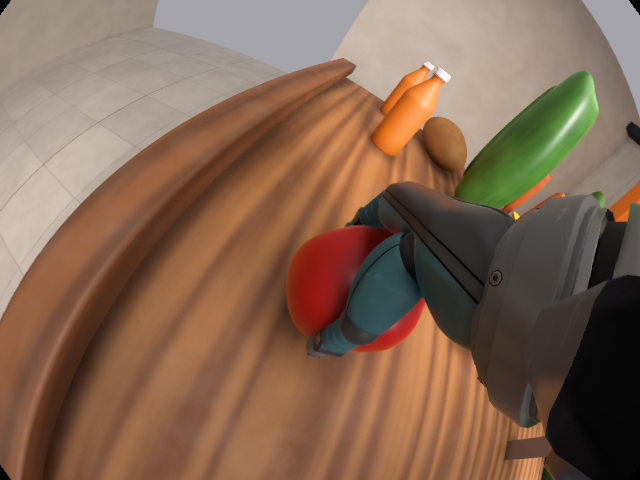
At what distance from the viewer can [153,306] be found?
0.154 m

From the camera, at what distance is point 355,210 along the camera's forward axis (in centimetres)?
32.4

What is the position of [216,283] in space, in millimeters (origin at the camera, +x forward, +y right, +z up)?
(190, -91, -38)

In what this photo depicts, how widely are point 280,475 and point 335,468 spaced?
52 millimetres

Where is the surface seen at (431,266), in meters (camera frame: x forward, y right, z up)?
(0.067, 0.034, -0.008)

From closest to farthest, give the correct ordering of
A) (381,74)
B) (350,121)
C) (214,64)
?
(350,121) < (381,74) < (214,64)

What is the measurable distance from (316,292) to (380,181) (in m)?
0.319

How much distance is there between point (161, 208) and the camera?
0.467 feet

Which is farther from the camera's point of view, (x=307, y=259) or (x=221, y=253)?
(x=221, y=253)

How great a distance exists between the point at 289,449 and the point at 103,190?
0.250m

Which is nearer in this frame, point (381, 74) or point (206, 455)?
point (206, 455)

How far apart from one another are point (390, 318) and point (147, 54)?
335.1 centimetres

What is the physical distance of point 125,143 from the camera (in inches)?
40.95

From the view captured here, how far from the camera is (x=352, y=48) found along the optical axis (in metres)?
1.707

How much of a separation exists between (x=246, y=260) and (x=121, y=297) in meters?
0.123

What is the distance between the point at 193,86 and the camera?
62.88 inches

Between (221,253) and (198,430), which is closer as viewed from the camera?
(198,430)

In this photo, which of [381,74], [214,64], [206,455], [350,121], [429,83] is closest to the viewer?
[206,455]

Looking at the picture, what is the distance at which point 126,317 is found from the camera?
0.137m

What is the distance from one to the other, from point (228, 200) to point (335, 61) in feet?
1.999

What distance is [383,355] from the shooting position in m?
0.227

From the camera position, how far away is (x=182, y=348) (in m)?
0.150

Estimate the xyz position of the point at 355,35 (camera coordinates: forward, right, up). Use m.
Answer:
(1.598, 0.331, 1.907)
